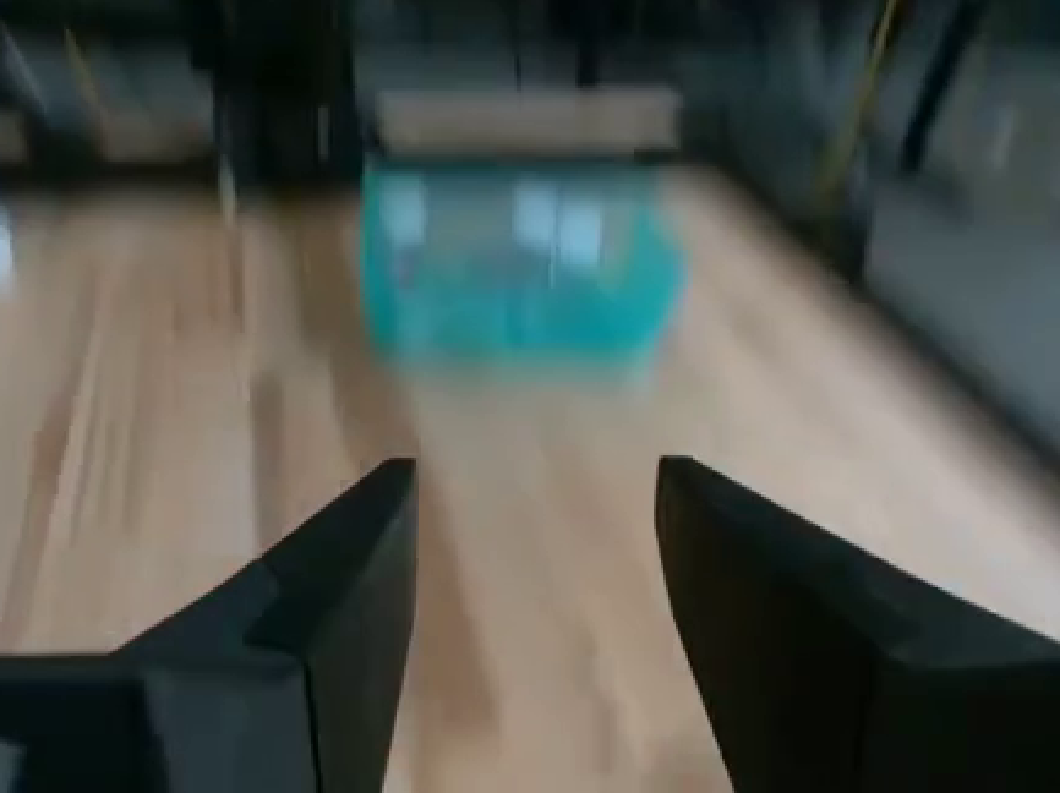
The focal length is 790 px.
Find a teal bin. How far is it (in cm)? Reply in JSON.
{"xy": [520, 255], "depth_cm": 44.9}
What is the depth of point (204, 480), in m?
0.362
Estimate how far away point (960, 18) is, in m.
2.832
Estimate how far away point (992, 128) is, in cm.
351.0
